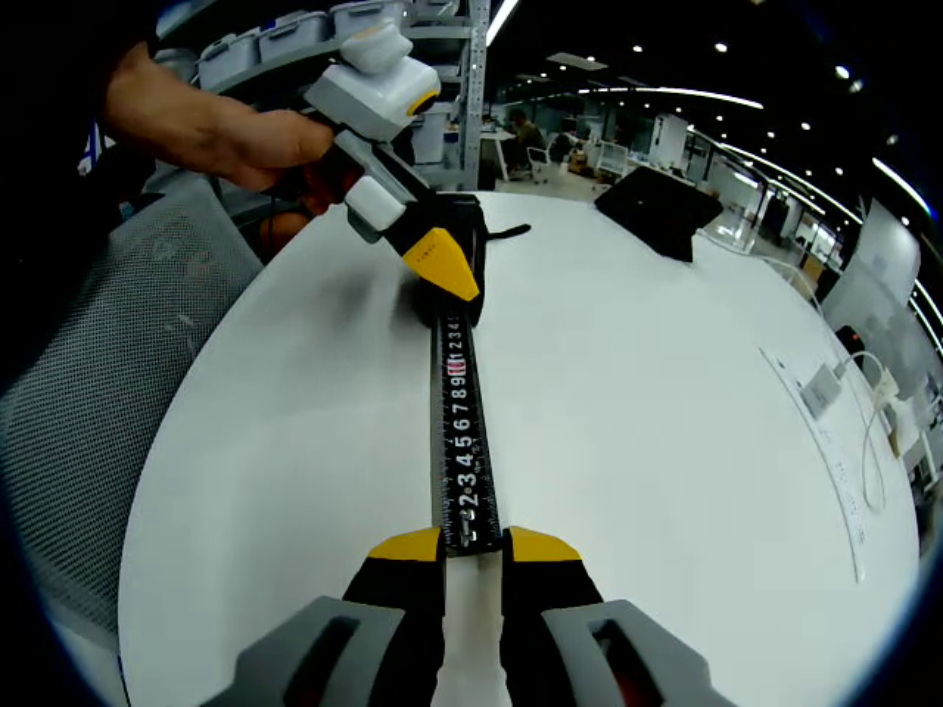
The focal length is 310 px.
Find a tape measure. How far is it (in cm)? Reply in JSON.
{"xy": [469, 522], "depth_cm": 11.3}
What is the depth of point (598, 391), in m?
0.195
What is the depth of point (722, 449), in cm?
16.4
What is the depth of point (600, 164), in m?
3.621
